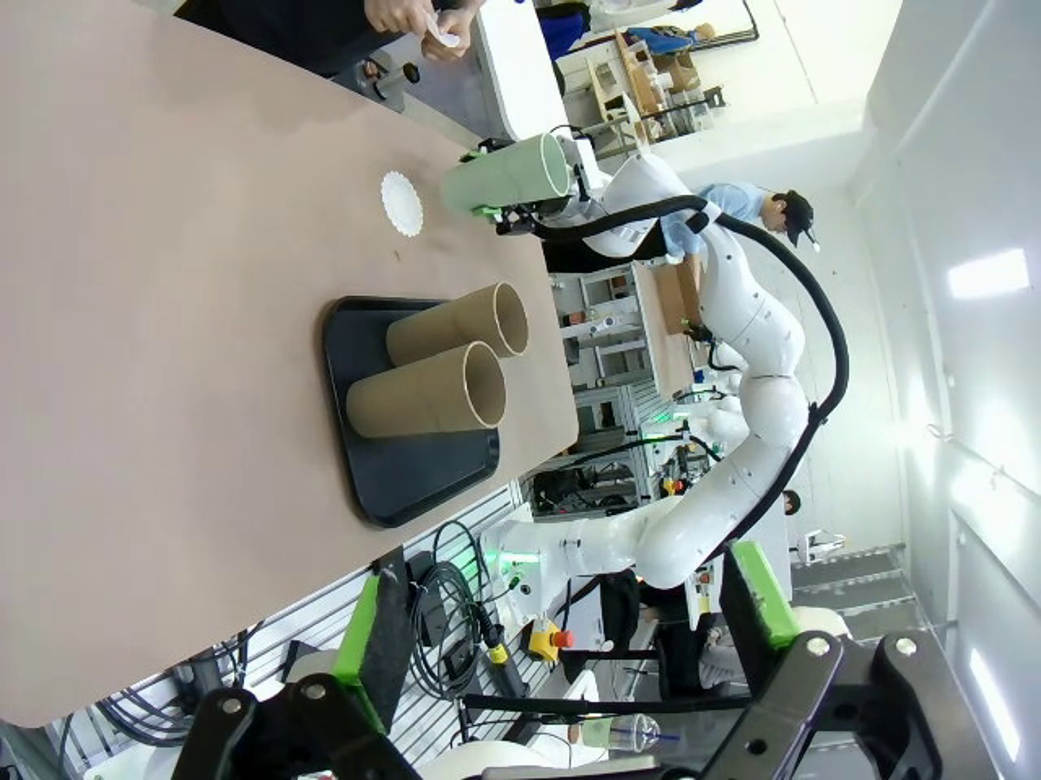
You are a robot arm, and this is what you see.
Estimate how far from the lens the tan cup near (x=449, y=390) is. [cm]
54.9 centimeters

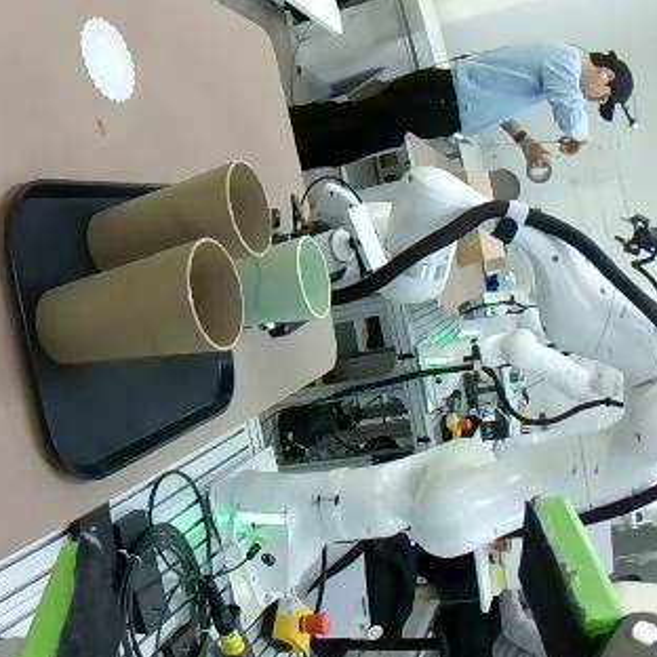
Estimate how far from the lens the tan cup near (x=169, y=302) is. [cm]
54.9 centimeters

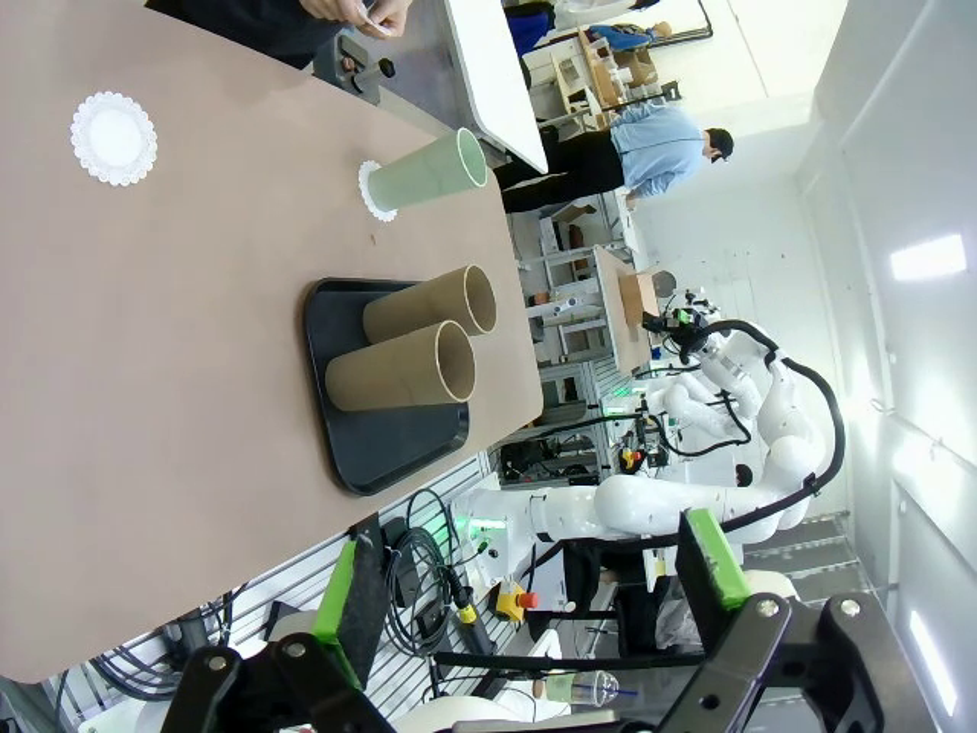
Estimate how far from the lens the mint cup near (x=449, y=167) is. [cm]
69.3 centimeters

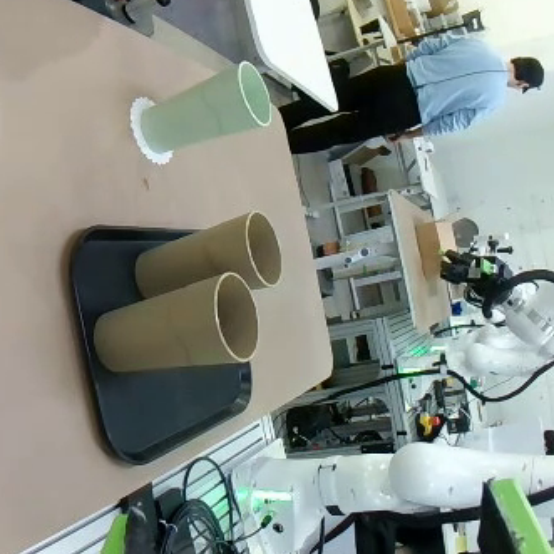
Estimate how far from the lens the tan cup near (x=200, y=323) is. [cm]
54.9 centimeters

